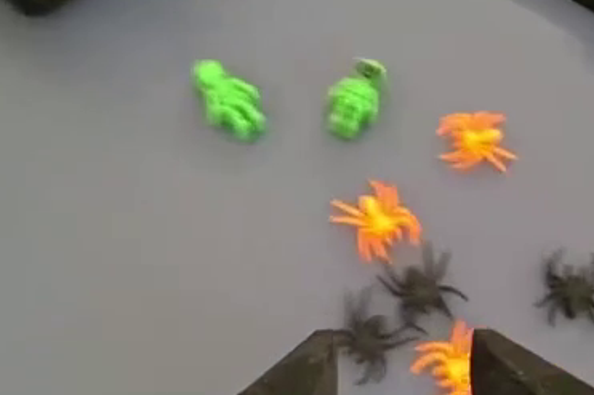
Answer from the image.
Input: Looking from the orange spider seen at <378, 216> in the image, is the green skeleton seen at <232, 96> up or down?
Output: Up.
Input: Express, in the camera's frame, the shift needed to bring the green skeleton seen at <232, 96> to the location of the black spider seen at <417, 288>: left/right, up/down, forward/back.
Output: Right: 71 millimetres; down: 75 millimetres; back: 11 millimetres.
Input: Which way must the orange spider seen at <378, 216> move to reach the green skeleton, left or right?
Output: Left.
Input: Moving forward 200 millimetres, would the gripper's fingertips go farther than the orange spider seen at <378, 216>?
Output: Yes.
